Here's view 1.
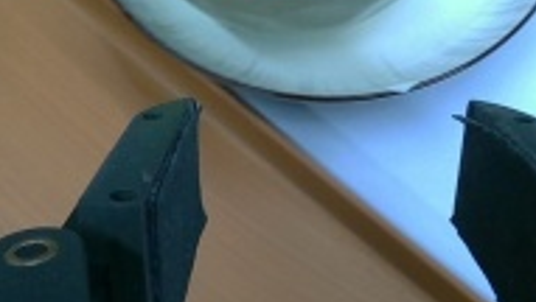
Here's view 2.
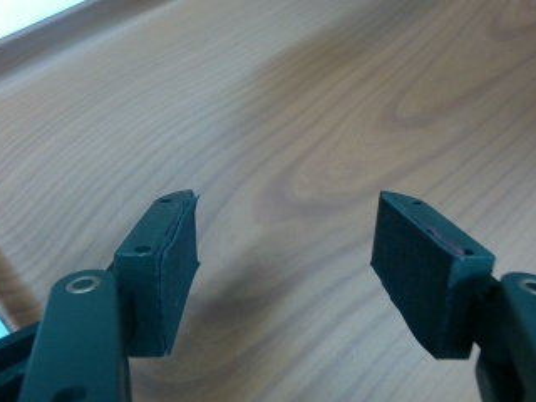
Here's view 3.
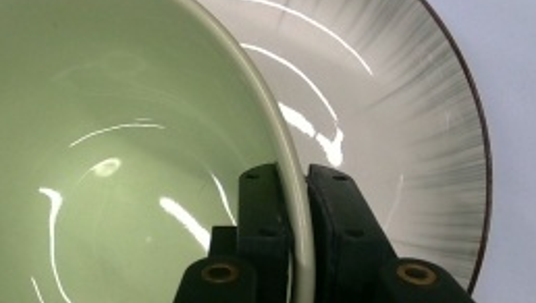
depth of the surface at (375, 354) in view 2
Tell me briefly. Roughly 14.0 centimeters.
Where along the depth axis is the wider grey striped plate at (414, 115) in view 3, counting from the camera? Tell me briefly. The depth is 15.3 centimeters.
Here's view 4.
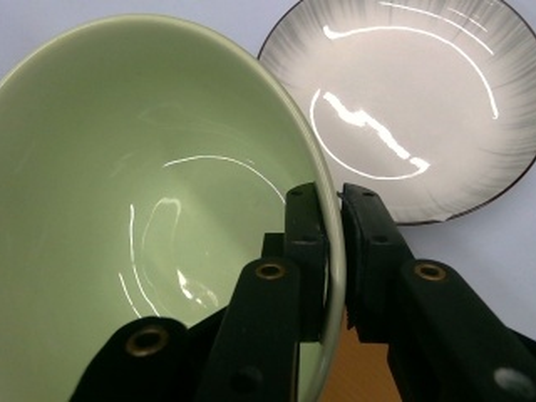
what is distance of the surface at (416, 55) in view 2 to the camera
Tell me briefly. Depth: 19.4 centimeters.
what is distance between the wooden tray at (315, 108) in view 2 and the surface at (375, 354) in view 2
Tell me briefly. Estimated: 10.8 centimeters.
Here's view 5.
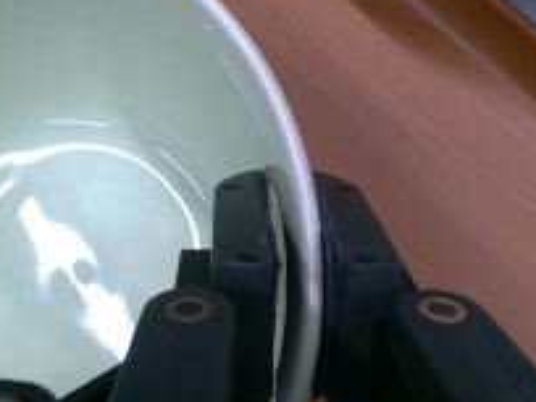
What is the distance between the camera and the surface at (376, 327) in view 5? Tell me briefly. That's 7.7 centimeters.
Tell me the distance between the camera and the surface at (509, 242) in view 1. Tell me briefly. It's roughly 8.7 centimeters from the lens.
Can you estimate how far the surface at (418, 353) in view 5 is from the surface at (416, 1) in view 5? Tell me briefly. I'd say 10.8 centimeters.
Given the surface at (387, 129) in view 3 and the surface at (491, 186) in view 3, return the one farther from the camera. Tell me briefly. The farther one is the surface at (387, 129) in view 3.
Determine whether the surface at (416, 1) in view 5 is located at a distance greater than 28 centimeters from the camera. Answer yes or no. no
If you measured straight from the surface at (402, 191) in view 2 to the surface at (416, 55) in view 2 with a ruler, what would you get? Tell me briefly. It comes to 8.0 centimeters.
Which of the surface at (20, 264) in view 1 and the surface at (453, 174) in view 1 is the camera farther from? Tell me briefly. My answer is the surface at (453, 174) in view 1.
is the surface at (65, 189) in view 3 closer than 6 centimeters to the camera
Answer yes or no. no
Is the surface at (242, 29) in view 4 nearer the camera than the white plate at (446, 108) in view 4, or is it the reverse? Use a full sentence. The closer one is the white plate at (446, 108) in view 4.
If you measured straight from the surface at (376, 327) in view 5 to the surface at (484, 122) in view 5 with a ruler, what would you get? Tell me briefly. Roughly 8.3 centimeters.
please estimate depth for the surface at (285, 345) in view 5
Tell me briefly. Somewhere near 7.9 centimeters.
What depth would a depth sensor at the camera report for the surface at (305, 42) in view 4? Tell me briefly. Maybe 25.7 centimeters.
